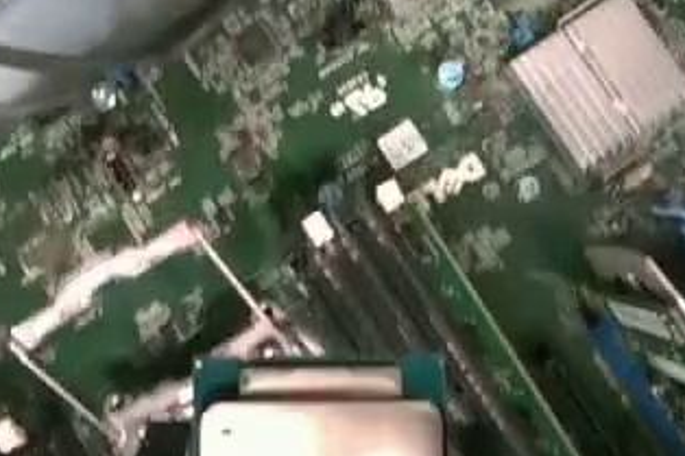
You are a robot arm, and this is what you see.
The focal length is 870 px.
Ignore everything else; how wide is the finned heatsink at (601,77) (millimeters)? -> 44 millimeters
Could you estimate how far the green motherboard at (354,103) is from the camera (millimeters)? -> 283 millimeters
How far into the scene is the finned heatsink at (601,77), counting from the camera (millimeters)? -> 272 millimeters
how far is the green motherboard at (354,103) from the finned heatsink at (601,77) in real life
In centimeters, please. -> 7.8 centimeters
